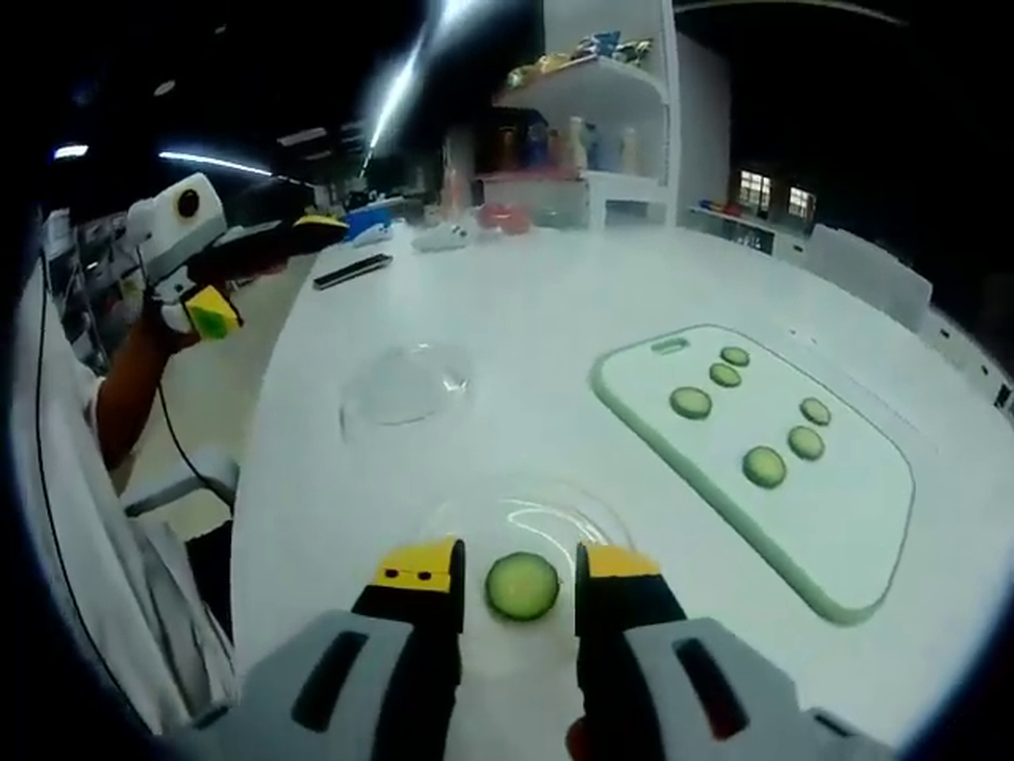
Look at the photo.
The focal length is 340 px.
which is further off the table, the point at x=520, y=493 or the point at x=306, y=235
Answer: The point at x=306, y=235
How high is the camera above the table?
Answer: About 15.0 cm
